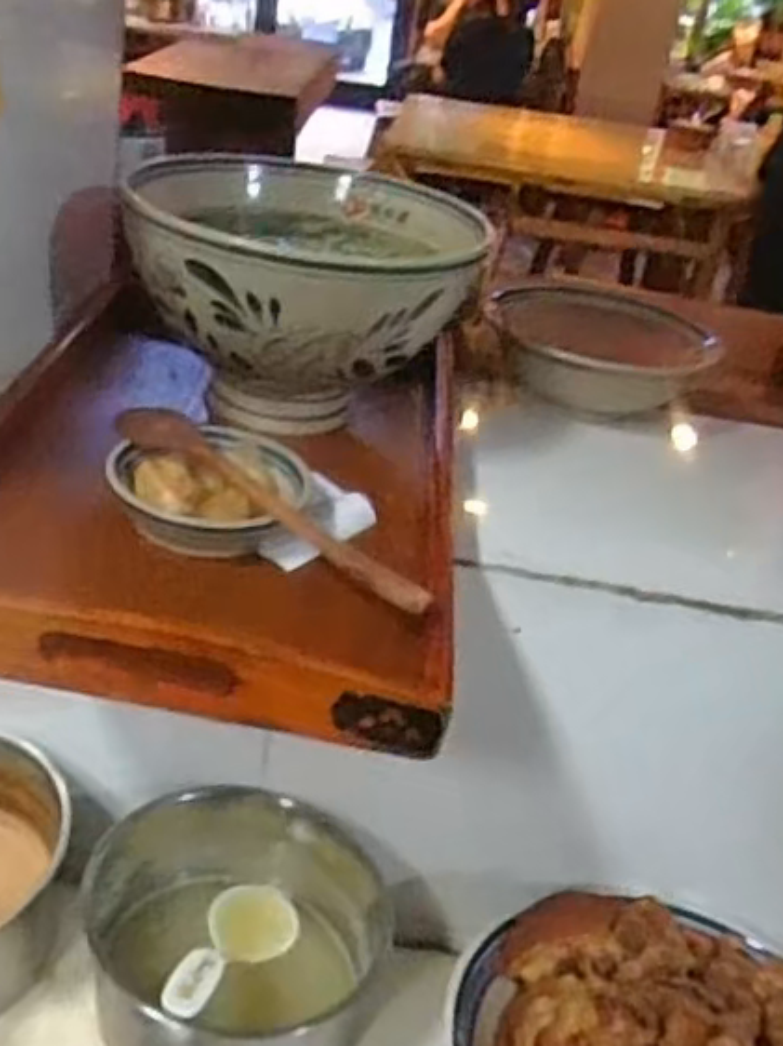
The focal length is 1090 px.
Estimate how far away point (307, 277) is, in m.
0.61
